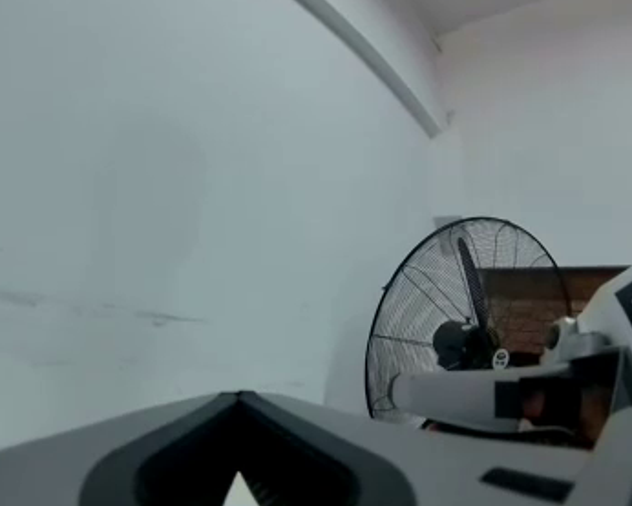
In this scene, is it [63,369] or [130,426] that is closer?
[130,426]

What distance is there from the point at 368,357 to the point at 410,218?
2.349ft

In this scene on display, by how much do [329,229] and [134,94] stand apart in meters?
0.579

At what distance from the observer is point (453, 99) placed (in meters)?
1.658

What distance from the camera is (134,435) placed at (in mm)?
56

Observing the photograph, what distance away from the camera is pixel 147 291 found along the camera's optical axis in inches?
16.03

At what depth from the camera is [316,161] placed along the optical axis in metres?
0.764

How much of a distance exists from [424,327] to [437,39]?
2.148m

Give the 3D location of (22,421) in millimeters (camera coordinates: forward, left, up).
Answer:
(225, 434, -273)

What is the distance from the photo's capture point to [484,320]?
30.20 inches

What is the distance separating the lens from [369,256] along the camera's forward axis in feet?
3.079

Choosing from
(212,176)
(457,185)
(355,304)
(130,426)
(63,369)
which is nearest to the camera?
(130,426)

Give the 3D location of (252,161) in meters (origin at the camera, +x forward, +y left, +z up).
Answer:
(0.594, 0.135, 0.208)

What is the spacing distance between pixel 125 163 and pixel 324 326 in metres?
0.620

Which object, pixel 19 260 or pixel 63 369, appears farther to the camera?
pixel 63 369

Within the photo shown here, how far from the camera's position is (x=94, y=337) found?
33.3cm

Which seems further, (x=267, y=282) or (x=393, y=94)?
(x=393, y=94)

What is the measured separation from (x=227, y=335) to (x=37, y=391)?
1.202ft

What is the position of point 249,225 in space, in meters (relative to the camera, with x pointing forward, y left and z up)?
(0.580, 0.141, 0.060)

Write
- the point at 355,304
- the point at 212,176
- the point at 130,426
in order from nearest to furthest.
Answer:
the point at 130,426 → the point at 212,176 → the point at 355,304

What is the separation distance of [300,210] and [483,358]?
2.150ft

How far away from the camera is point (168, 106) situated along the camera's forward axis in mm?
445

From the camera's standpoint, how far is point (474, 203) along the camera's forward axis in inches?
57.57
